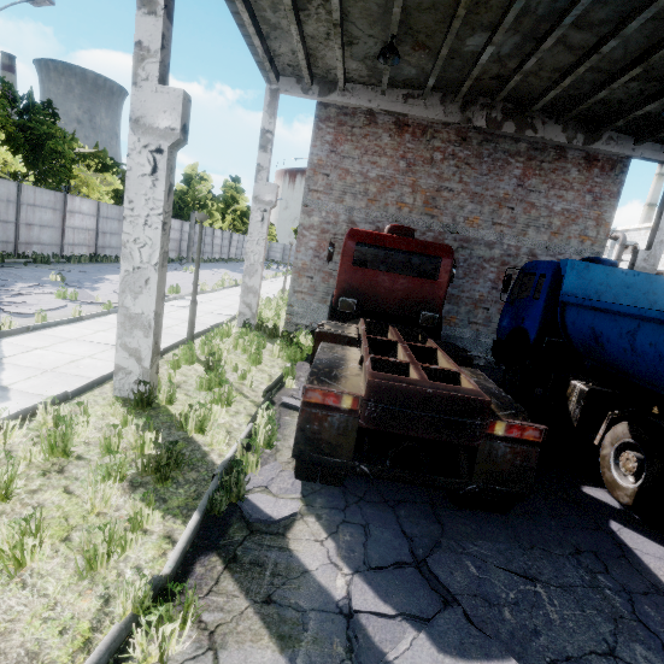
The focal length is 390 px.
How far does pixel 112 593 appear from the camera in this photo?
3.12 m

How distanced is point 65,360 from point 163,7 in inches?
248

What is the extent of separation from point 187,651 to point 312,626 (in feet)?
3.08

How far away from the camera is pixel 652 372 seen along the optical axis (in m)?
5.96

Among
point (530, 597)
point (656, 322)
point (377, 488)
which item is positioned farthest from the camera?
point (656, 322)

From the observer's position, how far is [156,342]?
21.6 ft

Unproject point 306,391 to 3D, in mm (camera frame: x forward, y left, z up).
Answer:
(4334, 275, -666)

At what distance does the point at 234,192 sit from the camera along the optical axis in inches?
2214

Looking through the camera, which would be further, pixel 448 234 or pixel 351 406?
pixel 448 234

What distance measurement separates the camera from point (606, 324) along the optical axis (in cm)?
683

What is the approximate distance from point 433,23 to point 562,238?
8.09 m

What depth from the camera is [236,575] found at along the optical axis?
3459 mm

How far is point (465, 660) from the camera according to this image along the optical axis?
9.57ft

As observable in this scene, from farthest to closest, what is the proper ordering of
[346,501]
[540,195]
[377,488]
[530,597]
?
1. [540,195]
2. [377,488]
3. [346,501]
4. [530,597]

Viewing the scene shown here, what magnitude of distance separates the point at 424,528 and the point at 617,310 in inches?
199

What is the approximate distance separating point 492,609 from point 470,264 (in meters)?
11.6

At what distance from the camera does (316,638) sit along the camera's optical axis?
2.99 metres

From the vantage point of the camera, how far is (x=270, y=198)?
41.6ft

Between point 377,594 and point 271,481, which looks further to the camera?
point 271,481

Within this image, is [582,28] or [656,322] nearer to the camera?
[656,322]

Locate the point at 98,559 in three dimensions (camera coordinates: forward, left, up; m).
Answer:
(3.28, 1.95, -1.91)

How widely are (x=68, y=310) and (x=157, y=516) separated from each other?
1043 centimetres

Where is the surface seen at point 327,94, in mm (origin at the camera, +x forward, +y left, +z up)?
(12029, 124, 7335)
